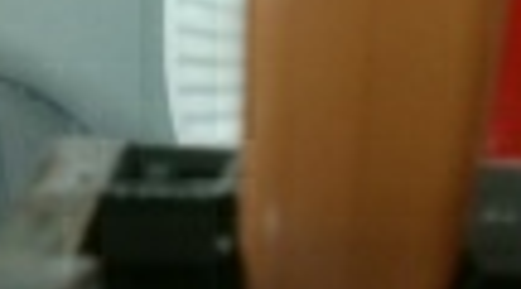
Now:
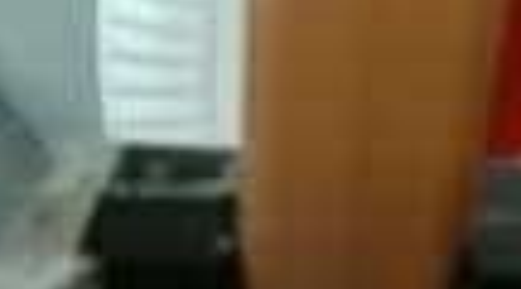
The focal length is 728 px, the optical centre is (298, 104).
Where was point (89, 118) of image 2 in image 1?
[148, 118]
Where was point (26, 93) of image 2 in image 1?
[87, 101]
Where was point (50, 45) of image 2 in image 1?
[110, 56]
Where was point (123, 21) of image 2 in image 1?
[187, 29]
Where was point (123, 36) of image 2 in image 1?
[187, 41]
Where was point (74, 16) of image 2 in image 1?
[132, 29]
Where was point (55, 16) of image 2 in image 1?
[114, 30]
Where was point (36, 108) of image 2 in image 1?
[97, 113]
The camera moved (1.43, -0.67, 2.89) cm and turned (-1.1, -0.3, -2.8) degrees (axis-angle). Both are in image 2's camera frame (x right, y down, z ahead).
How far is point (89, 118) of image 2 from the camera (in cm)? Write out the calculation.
Same point in image 1: (148, 118)
Lens distortion: small
Without the rotation = (148, 118) rotated by (1.1, 0.3, 2.8) degrees = (152, 97)
Parallax in x = 152 − 89 = 63 px
Pixels from centre = 152 − 298 = -146 px
Depth = (focal length × move right − pixels from centre × move ahead) / parallax = (728 × 1.43 − (-146) × 2.89) / 63 = (1041.04 − (-421.94)) / 63 = 1462.98 / 63 = 23.2 cm
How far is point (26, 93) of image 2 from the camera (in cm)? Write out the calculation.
Same point in image 1: (87, 101)
Lens distortion: small
Without the rotation = (87, 101) rotated by (1.1, 0.3, 2.8) degrees = (92, 77)
Parallax in x = 92 − 26 = 66 px
Pixels from centre = 92 − 298 = -206 px
Depth = (focal length × move right − pixels from centre × move ahead) / parallax = (728 × 1.43 − (-206) × 2.89) / 66 = (1041.04 − (-595.34)) / 66 = 1636.38 / 66 = 24.8 cm
